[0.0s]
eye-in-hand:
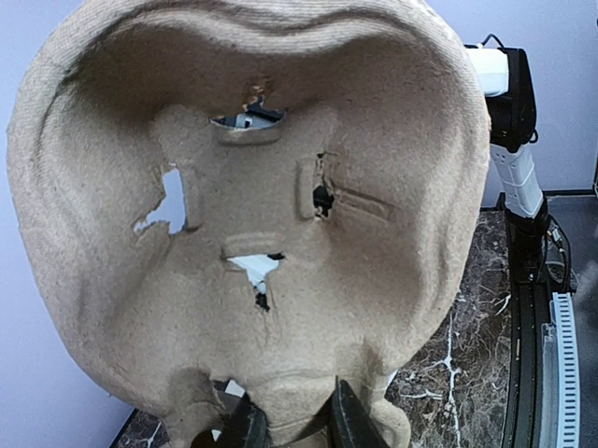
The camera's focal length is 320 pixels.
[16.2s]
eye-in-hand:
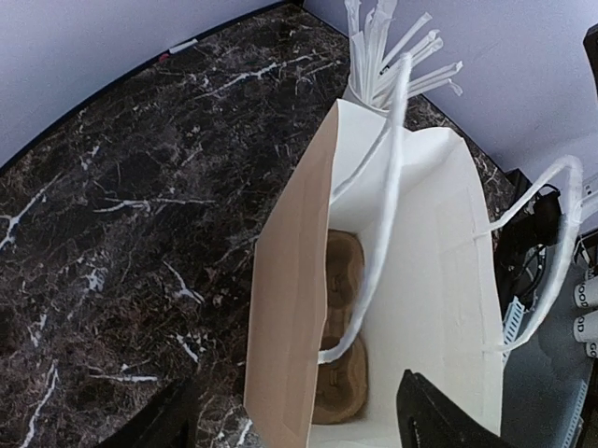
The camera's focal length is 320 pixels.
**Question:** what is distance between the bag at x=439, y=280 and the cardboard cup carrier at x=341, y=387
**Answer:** 16.2 centimeters

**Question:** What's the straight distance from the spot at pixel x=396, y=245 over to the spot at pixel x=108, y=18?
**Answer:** 50.6 centimeters

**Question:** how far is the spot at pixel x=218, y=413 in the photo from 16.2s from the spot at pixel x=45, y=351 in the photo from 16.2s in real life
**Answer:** 23.0 centimeters

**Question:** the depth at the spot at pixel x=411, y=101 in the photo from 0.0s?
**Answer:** 6.9 centimeters

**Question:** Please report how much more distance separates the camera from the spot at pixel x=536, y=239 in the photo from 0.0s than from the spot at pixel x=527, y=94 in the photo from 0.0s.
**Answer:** 19.9 centimeters

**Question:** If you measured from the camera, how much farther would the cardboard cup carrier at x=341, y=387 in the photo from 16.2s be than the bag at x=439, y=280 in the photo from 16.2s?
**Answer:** 8.4 centimeters

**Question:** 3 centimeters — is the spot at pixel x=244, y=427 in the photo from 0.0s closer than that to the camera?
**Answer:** No

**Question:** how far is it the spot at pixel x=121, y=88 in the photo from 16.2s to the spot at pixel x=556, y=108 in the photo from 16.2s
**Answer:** 86.7 centimeters

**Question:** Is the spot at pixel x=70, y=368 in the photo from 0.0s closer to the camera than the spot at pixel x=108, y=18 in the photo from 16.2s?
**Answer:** No

